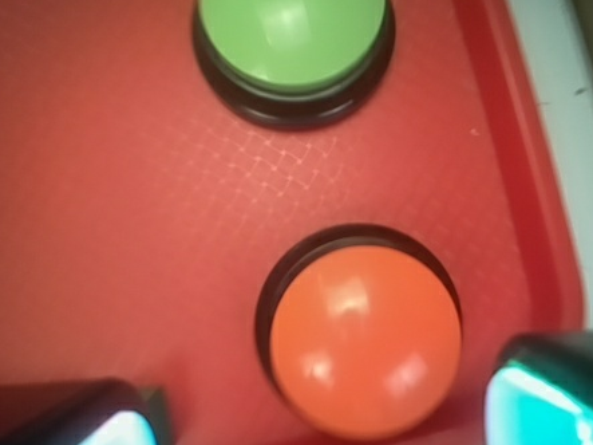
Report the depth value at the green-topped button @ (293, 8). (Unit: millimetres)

161

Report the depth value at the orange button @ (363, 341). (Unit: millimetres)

161

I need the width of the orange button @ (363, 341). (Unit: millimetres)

71

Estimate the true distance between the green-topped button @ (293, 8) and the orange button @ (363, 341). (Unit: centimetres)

12.5

